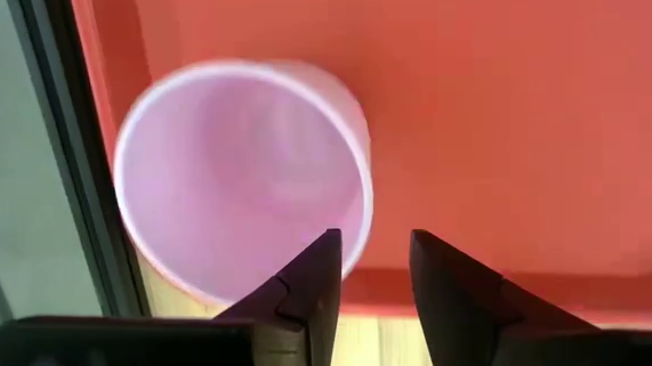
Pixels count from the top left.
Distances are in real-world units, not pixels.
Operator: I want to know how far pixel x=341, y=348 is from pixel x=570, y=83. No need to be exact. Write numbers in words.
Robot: twenty-one centimetres
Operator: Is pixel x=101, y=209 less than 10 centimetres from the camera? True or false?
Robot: false
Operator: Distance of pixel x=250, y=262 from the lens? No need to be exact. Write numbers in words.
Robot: fourteen centimetres
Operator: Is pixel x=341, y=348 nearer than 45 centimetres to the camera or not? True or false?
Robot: true
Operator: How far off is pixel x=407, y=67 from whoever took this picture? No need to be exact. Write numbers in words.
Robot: eighteen centimetres
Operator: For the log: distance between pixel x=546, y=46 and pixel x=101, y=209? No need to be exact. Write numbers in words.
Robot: twenty-five centimetres
